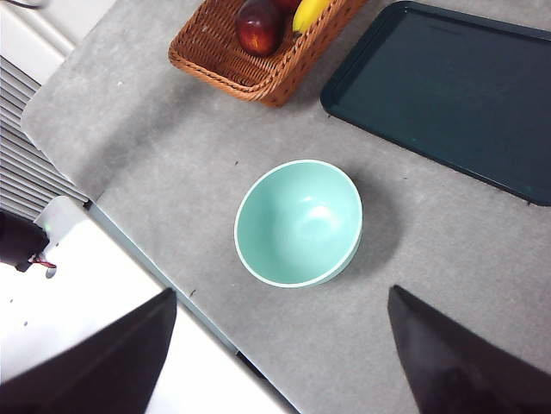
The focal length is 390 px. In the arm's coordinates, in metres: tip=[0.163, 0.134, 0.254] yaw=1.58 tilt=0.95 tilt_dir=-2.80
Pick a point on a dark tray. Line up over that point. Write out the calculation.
Dark tray: at (456, 96)
Where the gripper would land: (402, 374)
Error right in the image ~ 0.090 m
Error up in the image ~ 0.248 m
Image right, in the arm's axes = (cos(yaw), sin(yaw)) = (cos(1.58), sin(1.58)) = (-0.009, 1.000)
Image up, in the arm's axes = (-sin(yaw), cos(yaw)) = (-1.000, -0.009)
Move = error right * image right + error up * image up = 0.090 * (-0.009, 1.000) + 0.248 * (-1.000, -0.009) = (-0.249, 0.088) m
Target = tip + move = (0.163, 0.134) + (-0.249, 0.088) = (-0.086, 0.222) m
Length of the move = sqrt((-0.249)**2 + 0.088**2) = 0.264 m
Lined up before the move (within 0.02 m)? 0.264 >= 0.02, so no
